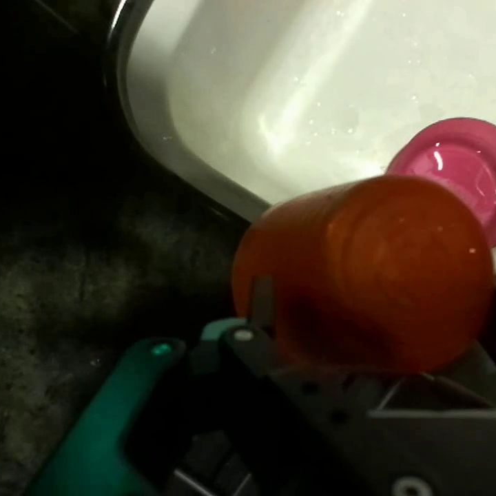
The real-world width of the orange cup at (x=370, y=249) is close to 2.1 inches.
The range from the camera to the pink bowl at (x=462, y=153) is 18.8 inches.
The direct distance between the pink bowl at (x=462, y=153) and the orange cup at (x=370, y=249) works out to 15.0 inches.
